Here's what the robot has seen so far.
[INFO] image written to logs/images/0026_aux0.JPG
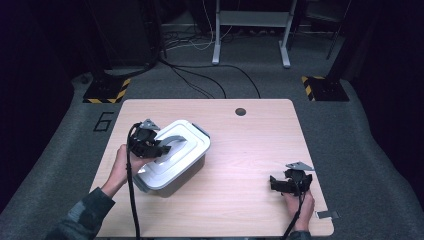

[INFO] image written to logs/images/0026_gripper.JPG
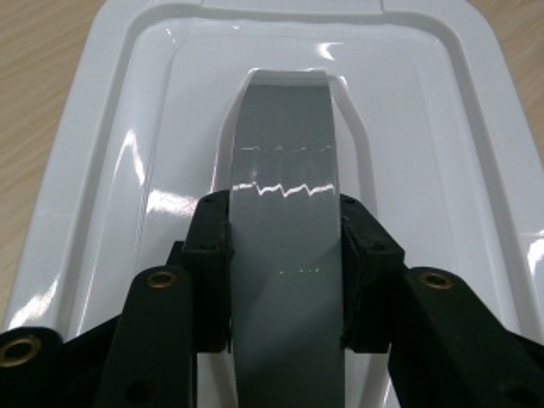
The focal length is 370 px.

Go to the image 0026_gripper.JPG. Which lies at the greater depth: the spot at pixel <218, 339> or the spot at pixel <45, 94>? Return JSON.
{"value": "spot at pixel <45, 94>"}
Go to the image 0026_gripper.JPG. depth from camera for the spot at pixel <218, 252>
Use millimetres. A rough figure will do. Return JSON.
{"value_mm": 74}
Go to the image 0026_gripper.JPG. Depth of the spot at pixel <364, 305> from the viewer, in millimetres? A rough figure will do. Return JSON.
{"value_mm": 77}
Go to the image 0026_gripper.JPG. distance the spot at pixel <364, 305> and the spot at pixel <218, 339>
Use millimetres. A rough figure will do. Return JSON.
{"value_mm": 31}
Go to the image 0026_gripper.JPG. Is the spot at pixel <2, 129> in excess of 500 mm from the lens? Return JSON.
{"value": false}
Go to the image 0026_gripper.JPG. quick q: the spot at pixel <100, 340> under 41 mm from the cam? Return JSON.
{"value": false}
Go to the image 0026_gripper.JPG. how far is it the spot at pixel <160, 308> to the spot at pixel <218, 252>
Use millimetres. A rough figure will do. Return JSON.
{"value_mm": 17}
